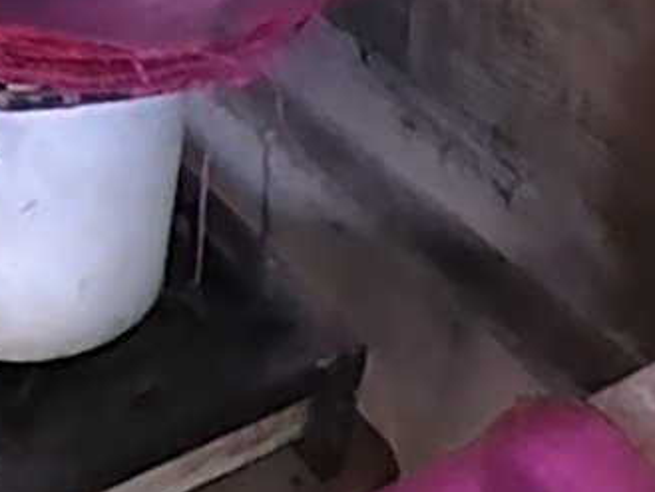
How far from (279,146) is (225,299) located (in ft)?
1.198

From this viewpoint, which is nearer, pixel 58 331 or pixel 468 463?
pixel 468 463

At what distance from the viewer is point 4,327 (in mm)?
852

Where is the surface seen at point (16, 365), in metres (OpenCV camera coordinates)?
(-0.203, 0.078, 0.856)

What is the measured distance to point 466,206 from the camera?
44.37 inches

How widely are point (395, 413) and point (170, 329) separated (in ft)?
1.028

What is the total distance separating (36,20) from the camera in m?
0.656

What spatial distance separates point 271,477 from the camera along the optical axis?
1.009 meters

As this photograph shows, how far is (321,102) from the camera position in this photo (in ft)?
4.095

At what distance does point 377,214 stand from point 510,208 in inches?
5.37

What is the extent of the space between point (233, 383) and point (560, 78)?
0.443 metres

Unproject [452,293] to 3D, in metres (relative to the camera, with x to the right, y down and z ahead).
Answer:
(0.106, 0.041, 1.127)

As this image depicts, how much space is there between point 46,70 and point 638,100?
60.9cm

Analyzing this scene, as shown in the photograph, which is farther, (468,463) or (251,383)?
(251,383)

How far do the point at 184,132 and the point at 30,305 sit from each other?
0.499 ft

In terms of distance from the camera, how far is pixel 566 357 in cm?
102.7

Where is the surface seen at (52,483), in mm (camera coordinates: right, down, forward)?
(-161, 139, 769)

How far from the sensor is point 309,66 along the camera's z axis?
1263 mm

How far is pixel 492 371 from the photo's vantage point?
1.092 metres

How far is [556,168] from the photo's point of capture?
3.861 ft
